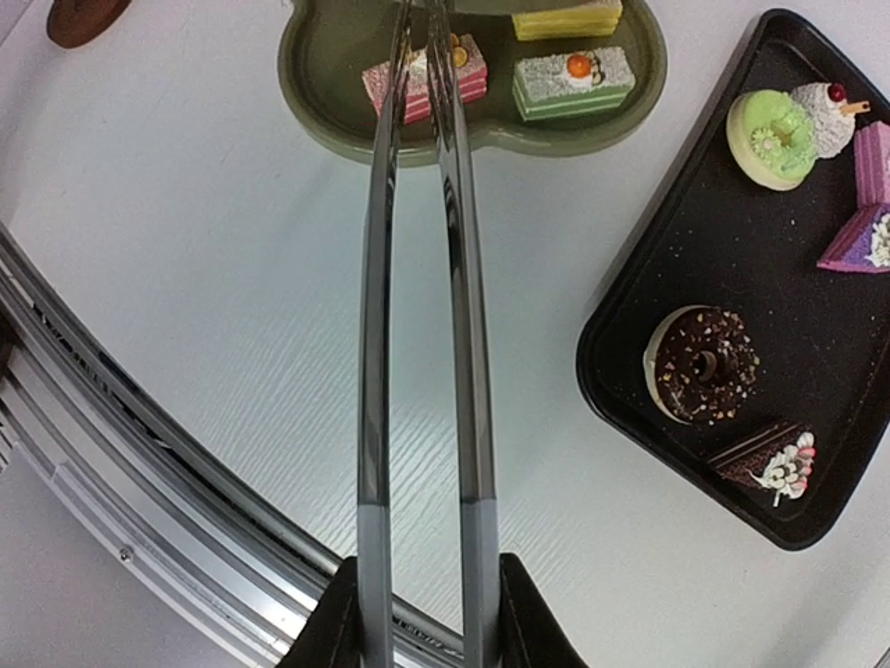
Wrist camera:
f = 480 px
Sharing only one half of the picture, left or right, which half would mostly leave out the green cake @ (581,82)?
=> left
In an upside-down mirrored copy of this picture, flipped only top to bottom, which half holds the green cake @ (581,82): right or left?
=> right
